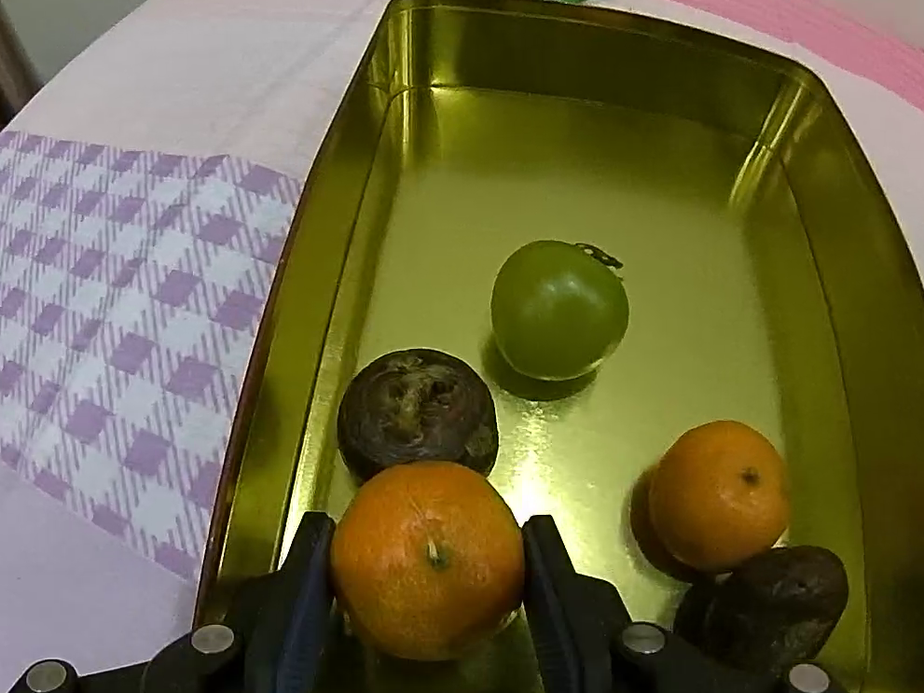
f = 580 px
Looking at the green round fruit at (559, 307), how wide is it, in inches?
1.4 inches.
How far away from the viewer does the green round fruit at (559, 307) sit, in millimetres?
140 millimetres.
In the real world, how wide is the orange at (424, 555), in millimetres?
36 millimetres.
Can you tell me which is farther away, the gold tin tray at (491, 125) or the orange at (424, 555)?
The gold tin tray.
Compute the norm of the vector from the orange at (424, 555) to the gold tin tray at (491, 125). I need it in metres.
0.175 metres.
